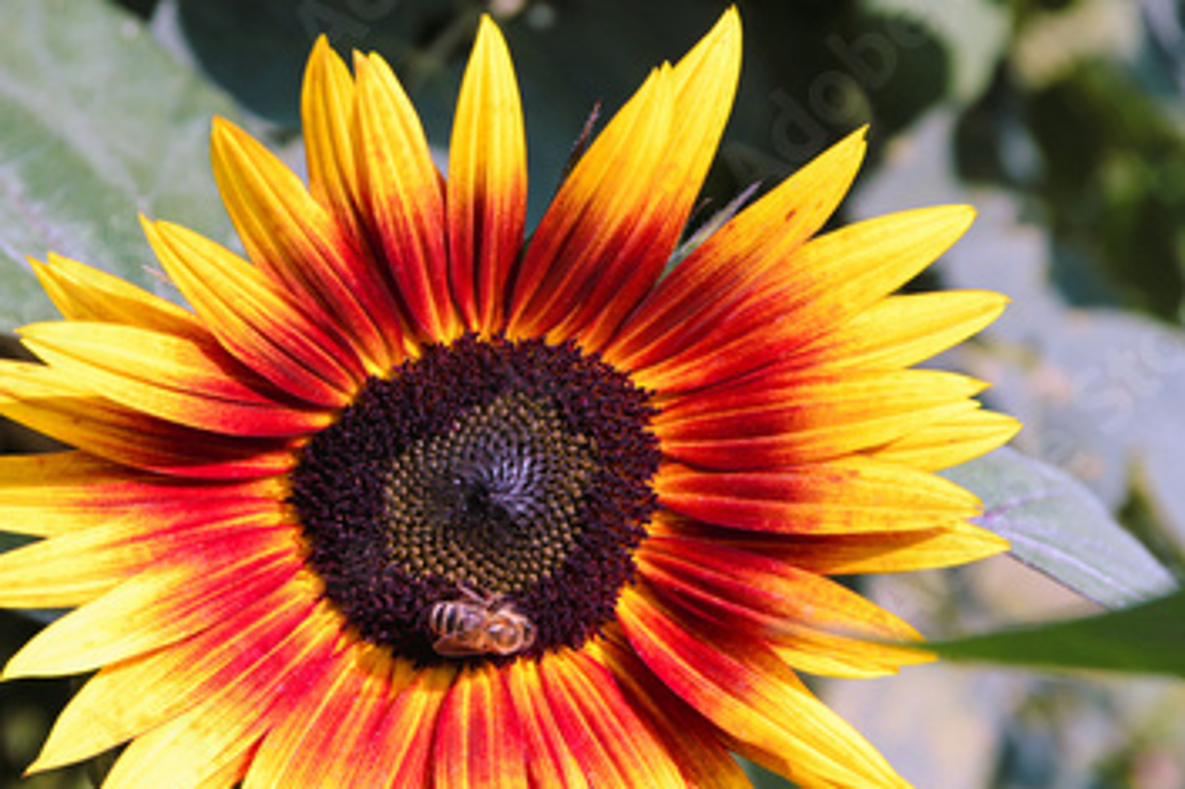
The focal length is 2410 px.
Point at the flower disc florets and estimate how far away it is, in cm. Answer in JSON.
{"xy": [481, 491], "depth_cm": 32.1}
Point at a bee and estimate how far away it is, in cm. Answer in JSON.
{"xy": [478, 626], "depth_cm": 30.7}
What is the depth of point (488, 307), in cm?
31.2
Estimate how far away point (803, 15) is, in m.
0.40
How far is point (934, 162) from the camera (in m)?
0.42
